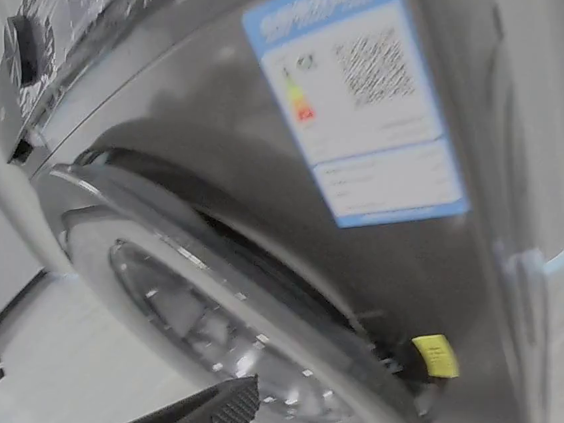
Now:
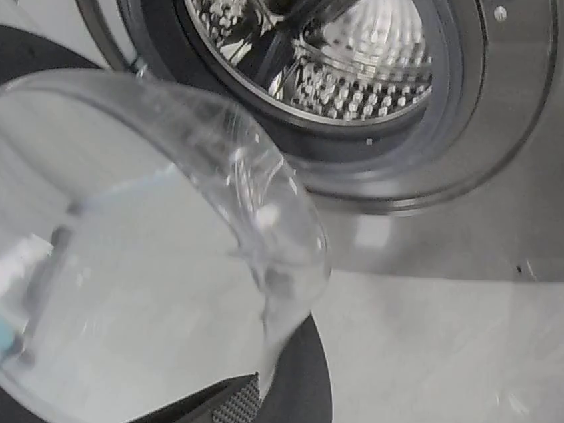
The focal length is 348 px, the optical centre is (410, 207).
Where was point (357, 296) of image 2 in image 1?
out of view
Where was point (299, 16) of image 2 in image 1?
hidden
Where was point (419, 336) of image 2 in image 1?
out of view
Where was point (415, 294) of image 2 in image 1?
out of view
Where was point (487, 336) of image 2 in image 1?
out of view
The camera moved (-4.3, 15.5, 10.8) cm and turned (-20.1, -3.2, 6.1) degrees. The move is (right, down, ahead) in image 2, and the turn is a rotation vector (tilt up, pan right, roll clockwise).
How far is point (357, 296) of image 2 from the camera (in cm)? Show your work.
In image 1: out of view, so can't triangulate
Depth ≈ 68.7 cm
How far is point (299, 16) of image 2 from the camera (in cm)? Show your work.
In image 1: hidden, so can't triangulate
Depth ≈ 56.0 cm
